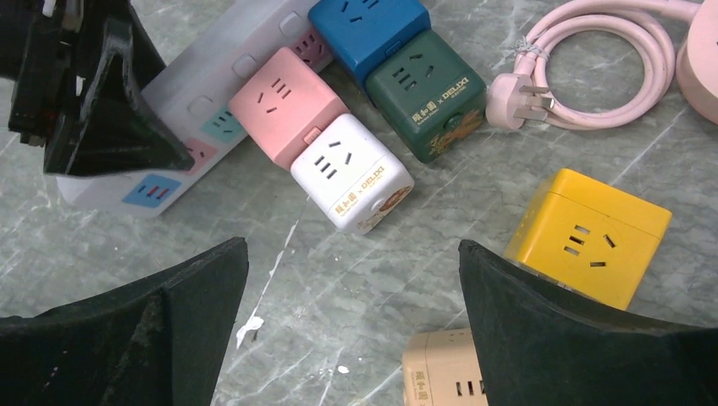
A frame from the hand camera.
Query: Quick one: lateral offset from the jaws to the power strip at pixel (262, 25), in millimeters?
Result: 61 to the left
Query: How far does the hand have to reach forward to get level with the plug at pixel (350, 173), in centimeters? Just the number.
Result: 7.7
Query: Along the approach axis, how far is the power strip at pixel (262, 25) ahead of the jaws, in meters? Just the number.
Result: 0.154
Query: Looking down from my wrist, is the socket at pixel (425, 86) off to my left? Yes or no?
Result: no
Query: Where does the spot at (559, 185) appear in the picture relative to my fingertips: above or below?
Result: above
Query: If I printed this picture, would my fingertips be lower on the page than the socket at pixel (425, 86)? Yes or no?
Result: yes
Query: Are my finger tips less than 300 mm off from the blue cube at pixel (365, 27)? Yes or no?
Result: yes
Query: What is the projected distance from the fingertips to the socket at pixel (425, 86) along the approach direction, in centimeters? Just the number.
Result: 11.5
